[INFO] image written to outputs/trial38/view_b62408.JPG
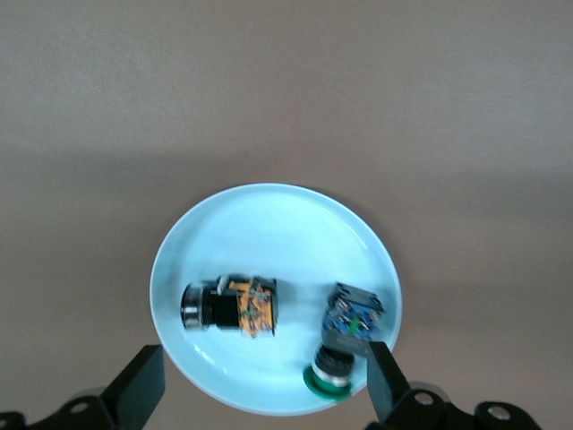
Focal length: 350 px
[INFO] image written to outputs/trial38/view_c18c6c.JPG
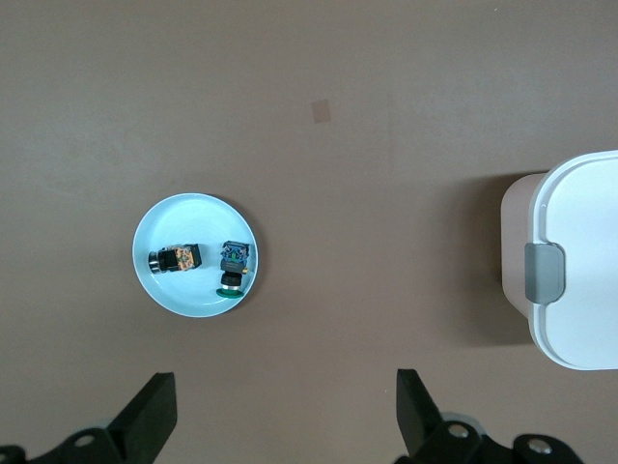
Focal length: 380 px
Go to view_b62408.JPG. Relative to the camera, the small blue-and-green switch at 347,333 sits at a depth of 9.4 in.
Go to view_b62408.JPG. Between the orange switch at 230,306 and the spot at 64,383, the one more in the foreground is the orange switch at 230,306.
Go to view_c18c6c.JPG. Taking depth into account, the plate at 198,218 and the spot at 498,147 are 17.2 in apart.
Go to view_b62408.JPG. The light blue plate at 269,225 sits 10.1 in from the camera.
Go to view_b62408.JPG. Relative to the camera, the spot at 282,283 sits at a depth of 10.5 in.
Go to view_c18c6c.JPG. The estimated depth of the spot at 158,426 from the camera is 5.2 in.
